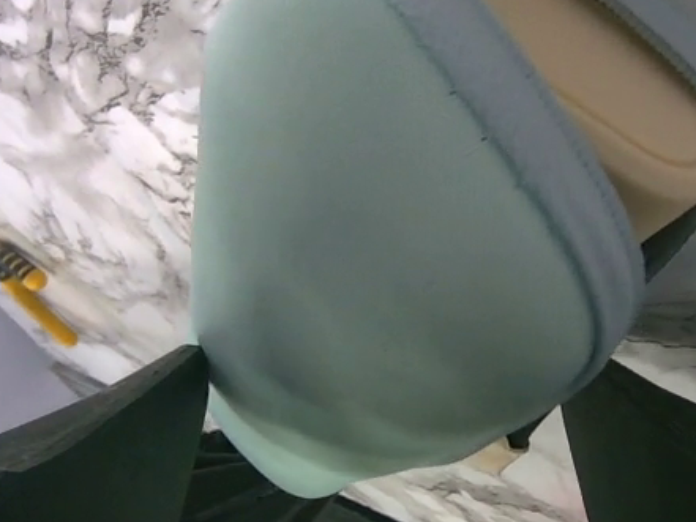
Answer this for the image: the point at (95,344) closer to the camera than the point at (297,210)? Answer yes or no. -> No.
What's the distance to the point at (524,44) from the camera position (inches)? -> 2.9
farther from camera: the point at (33,264) than the point at (692,320)? Answer yes or no. -> Yes.
How far do you reckon the point at (692,320) is from the point at (297,210) (inches)? -> 3.7
which of the point at (240,202) and the point at (669,283) does the camera see from farther away -> point at (669,283)
